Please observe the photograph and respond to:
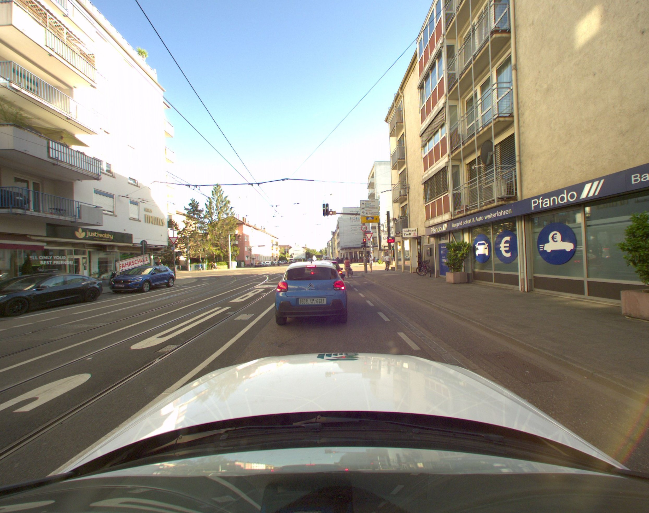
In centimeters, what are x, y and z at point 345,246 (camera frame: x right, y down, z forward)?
(635, -279, 7386)

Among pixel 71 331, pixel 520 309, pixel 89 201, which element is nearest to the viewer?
pixel 520 309

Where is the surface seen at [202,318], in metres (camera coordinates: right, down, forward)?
(-3.23, 1.64, 6.91)

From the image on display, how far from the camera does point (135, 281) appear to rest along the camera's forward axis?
1515 cm

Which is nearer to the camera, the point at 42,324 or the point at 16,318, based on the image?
the point at 42,324

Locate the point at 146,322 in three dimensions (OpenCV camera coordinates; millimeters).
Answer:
(-4639, 1697, 6825)

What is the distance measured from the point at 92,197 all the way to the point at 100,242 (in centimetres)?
293

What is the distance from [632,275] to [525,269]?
3.62m

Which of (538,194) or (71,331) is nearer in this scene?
(71,331)

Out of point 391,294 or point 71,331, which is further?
point 391,294

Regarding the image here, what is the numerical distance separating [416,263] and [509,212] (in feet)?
35.1

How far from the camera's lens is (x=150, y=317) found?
24.0ft

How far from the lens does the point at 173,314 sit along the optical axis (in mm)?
7780

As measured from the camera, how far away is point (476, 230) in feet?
36.3

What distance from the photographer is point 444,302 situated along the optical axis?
24.0 feet

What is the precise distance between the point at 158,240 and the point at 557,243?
2727 cm

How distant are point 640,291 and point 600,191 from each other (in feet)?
7.07

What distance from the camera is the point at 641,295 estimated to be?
4330mm

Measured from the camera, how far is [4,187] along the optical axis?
44.5 feet

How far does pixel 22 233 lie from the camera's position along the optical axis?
13.3 meters

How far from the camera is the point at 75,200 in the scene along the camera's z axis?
16023 mm

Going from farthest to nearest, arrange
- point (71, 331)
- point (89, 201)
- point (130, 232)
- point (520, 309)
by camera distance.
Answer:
1. point (130, 232)
2. point (89, 201)
3. point (71, 331)
4. point (520, 309)

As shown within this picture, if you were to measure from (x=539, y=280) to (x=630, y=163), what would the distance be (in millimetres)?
3625
